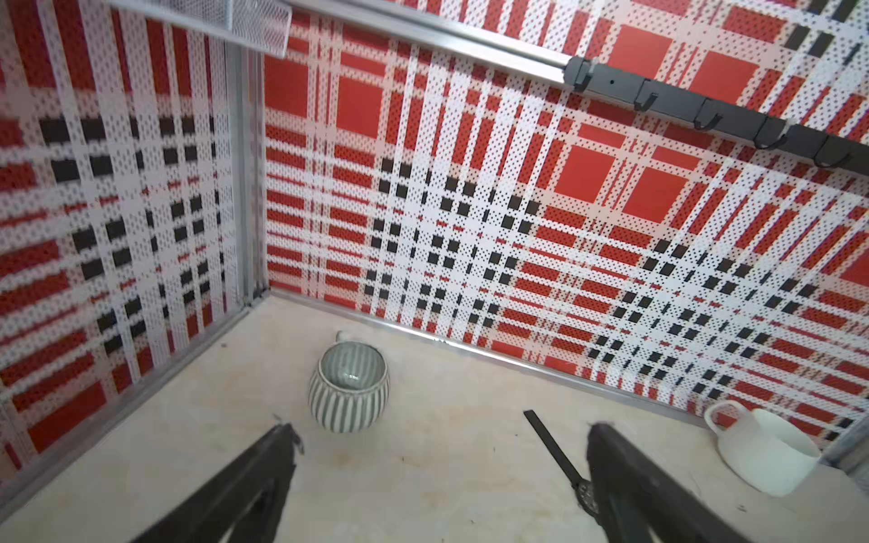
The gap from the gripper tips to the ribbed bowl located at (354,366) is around 358 mm.
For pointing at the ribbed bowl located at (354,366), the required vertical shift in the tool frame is down.
